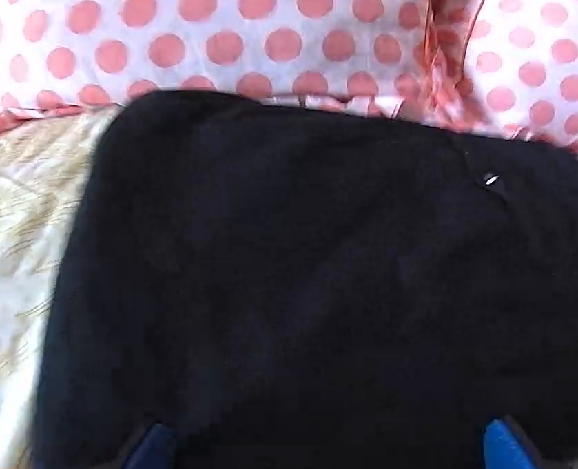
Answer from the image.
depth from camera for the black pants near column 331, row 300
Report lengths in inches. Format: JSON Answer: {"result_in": 6.2}
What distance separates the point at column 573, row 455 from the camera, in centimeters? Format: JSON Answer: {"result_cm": 12.6}
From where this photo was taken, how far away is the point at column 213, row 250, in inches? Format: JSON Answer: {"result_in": 6.7}
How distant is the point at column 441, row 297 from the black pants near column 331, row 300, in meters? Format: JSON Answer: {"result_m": 0.046}
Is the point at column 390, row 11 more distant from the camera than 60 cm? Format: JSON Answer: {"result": false}
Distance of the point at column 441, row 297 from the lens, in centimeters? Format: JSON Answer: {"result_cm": 16.4}
